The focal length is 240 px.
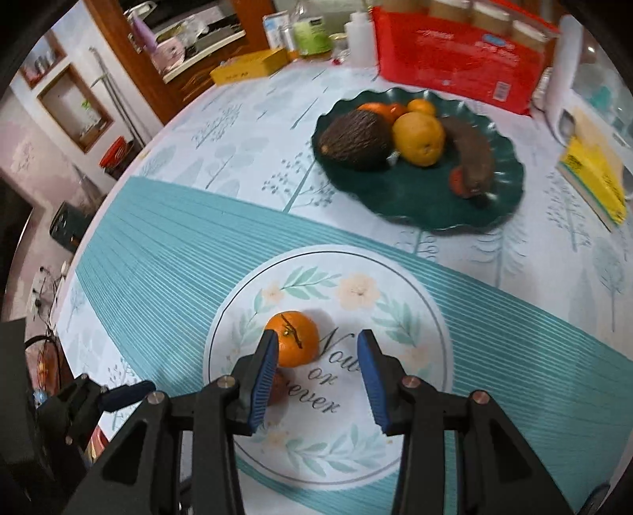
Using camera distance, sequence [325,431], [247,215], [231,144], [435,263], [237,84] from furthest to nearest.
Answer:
[237,84] → [231,144] → [247,215] → [435,263] → [325,431]

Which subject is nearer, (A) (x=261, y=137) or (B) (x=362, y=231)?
(B) (x=362, y=231)

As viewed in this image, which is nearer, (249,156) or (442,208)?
(442,208)

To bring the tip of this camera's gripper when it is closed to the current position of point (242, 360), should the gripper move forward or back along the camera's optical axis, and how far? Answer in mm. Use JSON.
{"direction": "back", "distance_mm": 34}

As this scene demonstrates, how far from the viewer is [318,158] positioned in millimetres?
216

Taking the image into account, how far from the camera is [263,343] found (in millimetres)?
106

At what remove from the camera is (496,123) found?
0.240m

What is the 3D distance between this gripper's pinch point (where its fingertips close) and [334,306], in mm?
60

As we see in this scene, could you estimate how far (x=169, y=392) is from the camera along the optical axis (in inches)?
7.16

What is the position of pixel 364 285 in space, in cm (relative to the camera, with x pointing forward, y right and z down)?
(18.9, 3.8, 1.1)

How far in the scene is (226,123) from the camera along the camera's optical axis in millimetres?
337

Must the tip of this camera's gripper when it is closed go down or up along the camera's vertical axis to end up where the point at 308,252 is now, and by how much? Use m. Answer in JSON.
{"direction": "up", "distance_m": 0.054}

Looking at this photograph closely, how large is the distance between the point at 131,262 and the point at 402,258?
0.328 m

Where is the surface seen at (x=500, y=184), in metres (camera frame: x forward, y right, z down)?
(0.185, 0.189, -0.091)

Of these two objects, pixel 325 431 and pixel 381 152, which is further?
pixel 381 152

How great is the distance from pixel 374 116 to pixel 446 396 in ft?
0.720

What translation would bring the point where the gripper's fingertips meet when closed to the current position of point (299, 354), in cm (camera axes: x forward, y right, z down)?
(2.2, -1.3, 1.7)

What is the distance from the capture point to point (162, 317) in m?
0.214

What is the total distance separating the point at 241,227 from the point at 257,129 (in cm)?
18.1

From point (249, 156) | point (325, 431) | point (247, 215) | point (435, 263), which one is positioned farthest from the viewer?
point (249, 156)

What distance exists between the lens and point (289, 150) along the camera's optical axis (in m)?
0.270

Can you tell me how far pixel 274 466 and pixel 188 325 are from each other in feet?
0.491

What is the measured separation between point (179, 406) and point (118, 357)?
0.246m

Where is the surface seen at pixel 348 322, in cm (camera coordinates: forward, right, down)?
(18.1, 2.4, 3.8)

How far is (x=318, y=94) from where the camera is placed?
32.3 centimetres

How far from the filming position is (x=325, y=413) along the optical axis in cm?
15.7

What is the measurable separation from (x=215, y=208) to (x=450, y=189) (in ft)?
0.834
